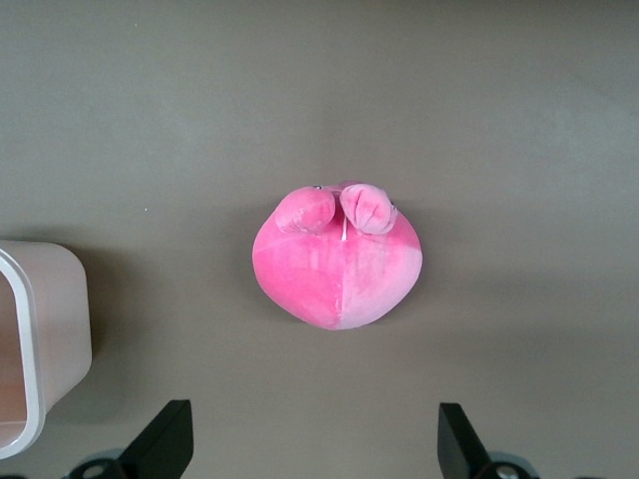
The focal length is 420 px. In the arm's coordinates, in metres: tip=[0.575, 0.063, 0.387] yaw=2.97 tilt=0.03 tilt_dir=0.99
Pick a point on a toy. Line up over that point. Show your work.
Toy: at (337, 260)
Going straight down, the gripper lands at: (337, 285)
Offset right in the picture ≈ 0.001 m
Offset up in the picture ≈ 0.025 m
Picture right, in the arm's axes = (cos(yaw), sin(yaw)) = (cos(2.97), sin(2.97)) = (-0.985, 0.171)
Picture up, in the arm's axes = (-sin(yaw), cos(yaw)) = (-0.171, -0.985)
Move = offset right × picture right + offset up × picture up = 0.001 × (-0.985, 0.171) + 0.025 × (-0.171, -0.985) = (-0.005, -0.024) m
New position = tip + move = (0.575, 0.063) + (-0.005, -0.024) = (0.570, 0.039) m
Distance to move = √((-0.005)² + (-0.024)²) = 0.025 m
Lined up before the move (within 0.02 m)? 0.025 ≥ 0.02, so no
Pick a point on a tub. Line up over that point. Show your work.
Tub: at (42, 326)
Going straight down, the gripper lands at: (337, 285)
Offset right in the picture ≈ -0.309 m
Offset up in the picture ≈ -0.044 m
Picture right, in the arm's axes = (cos(yaw), sin(yaw)) = (cos(2.97), sin(2.97)) = (-0.985, 0.171)
Picture up, in the arm's axes = (-sin(yaw), cos(yaw)) = (-0.171, -0.985)
Move = offset right × picture right + offset up × picture up = -0.309 × (-0.985, 0.171) + (-0.044) × (-0.171, -0.985) = (0.312, -0.009) m
New position = tip + move = (0.575, 0.063) + (0.312, -0.009) = (0.887, 0.054) m
Distance to move = √(0.312² + (-0.009)²) = 0.312 m
Lined up before the move (within 0.02 m)? 0.312 ≥ 0.02, so no
